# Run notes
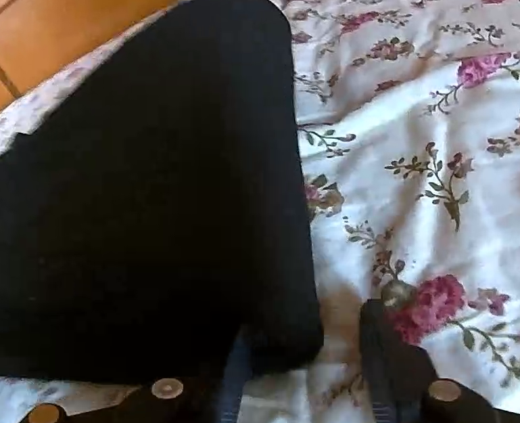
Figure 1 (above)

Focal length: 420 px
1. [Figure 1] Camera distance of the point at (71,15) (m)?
0.578 m
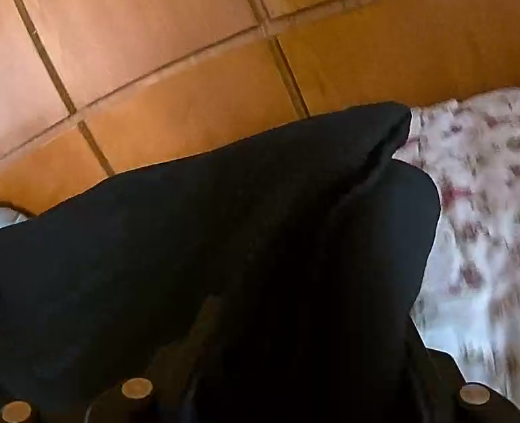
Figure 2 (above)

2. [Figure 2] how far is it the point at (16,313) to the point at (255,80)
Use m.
0.449 m
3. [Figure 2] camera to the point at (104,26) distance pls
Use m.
0.560 m
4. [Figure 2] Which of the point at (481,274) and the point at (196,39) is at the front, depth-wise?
the point at (481,274)
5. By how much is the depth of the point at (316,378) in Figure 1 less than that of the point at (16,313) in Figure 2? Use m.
0.044 m
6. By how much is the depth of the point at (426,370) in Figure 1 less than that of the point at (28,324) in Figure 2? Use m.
0.075 m
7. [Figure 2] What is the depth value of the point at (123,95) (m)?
0.625 m
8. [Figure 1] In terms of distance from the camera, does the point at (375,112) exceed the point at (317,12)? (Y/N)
N
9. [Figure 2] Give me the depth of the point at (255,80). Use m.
0.542 m
